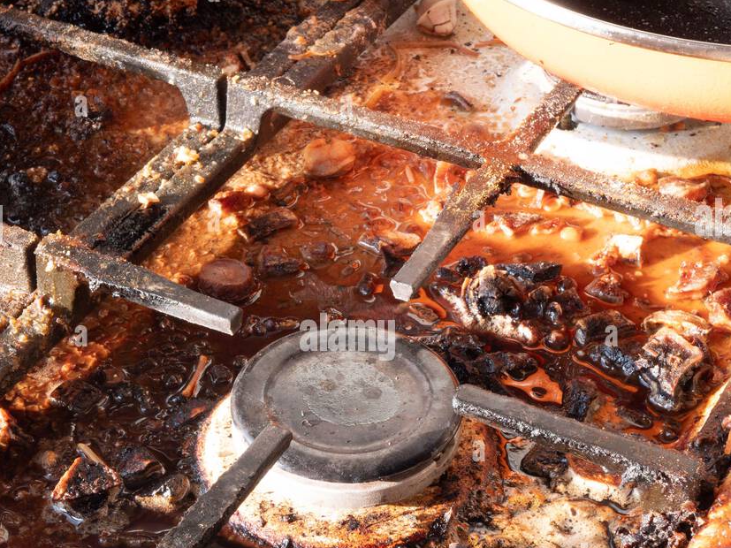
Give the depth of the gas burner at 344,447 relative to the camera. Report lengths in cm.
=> 59.8 cm or so.
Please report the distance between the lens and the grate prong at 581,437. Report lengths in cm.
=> That's 57.0 cm.
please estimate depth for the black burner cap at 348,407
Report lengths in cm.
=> Roughly 61.5 cm from the viewpoint.
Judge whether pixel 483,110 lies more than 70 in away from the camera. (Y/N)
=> N.
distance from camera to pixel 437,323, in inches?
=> The camera is 26.4 in from pixel 437,323.
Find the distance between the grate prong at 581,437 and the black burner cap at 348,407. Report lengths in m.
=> My estimate is 0.086 m.
